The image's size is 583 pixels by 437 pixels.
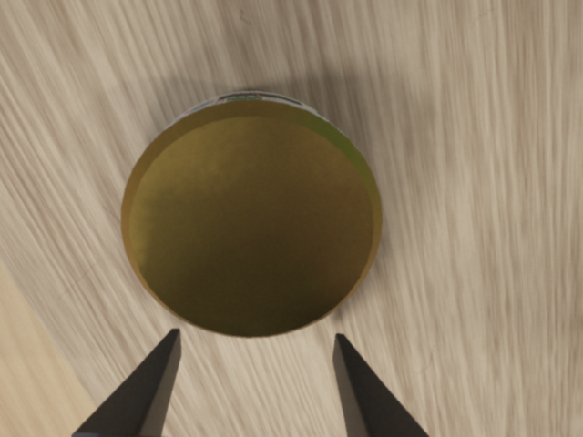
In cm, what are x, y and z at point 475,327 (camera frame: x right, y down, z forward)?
(8.5, 5.1, 19.1)

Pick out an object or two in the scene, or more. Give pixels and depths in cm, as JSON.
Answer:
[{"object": "can", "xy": [251, 216], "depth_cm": 11.9}]

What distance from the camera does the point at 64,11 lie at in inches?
4.79

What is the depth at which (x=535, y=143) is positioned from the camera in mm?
157

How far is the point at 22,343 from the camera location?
0.171 metres

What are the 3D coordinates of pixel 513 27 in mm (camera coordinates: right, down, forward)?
(75, -65, 140)

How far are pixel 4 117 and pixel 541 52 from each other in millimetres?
192

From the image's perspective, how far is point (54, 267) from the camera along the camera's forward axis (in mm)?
157

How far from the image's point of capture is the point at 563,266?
0.595 ft

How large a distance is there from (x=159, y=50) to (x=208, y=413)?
0.173 meters

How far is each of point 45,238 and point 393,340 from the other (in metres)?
0.161

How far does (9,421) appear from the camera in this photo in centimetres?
18.8

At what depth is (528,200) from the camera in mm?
167

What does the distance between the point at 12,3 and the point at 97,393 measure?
17.2 centimetres

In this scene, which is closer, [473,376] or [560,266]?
[560,266]

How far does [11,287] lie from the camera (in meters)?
0.159
